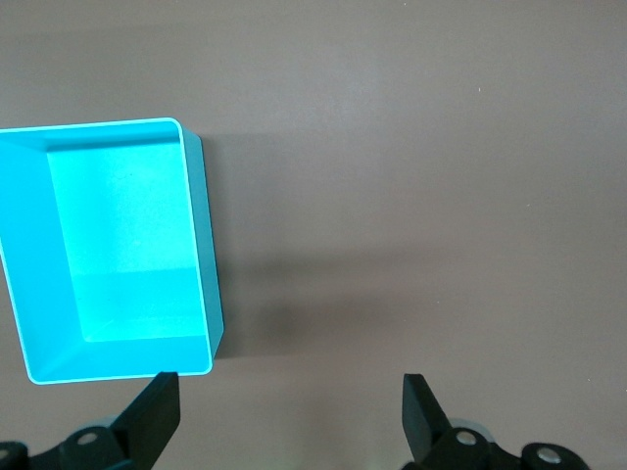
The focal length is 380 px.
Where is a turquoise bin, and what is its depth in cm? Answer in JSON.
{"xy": [108, 240], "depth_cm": 55.2}
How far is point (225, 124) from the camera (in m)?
0.523
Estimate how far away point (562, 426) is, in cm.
61.6
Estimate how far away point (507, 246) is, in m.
0.557
